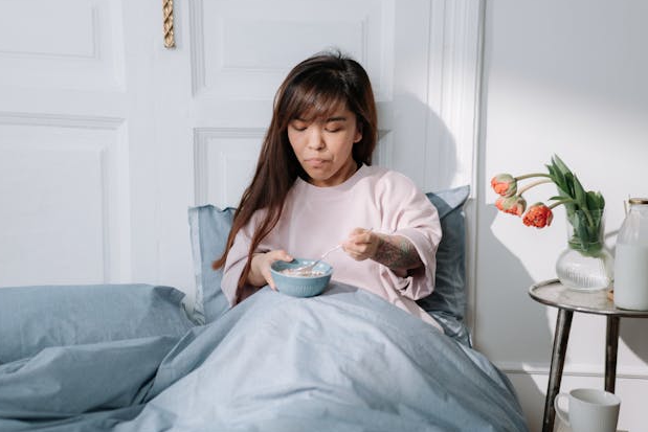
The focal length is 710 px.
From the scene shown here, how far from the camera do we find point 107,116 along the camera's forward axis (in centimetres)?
203

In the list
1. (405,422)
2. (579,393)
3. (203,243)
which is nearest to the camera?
(405,422)

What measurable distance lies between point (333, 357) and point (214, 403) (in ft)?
0.76

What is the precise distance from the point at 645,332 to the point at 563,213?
1.36 ft

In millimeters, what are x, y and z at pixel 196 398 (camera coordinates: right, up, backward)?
(-239, -341, -1324)

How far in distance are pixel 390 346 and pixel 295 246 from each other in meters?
0.56

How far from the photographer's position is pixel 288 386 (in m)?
1.24

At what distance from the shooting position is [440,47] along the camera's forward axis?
1941 millimetres

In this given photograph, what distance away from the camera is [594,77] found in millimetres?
1935

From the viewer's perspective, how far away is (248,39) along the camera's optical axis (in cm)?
198

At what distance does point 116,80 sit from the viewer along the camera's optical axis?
6.65 ft

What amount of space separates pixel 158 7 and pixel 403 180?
0.84 meters

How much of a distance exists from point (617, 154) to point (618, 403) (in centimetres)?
72

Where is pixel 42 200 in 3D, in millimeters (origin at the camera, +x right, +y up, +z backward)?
(-824, 46, -2072)

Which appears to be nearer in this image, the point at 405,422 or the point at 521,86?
the point at 405,422

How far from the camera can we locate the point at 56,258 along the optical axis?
209 centimetres

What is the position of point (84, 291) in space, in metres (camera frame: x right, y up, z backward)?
(-0.61, -0.19, -1.80)

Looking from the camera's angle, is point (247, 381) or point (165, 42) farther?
point (165, 42)

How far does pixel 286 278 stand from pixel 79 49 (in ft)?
3.24

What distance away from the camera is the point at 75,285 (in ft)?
6.26

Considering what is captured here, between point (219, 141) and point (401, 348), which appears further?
point (219, 141)

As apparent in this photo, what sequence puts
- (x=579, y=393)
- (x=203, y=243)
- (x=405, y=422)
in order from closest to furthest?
(x=405, y=422) → (x=579, y=393) → (x=203, y=243)

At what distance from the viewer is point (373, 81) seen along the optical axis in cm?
197
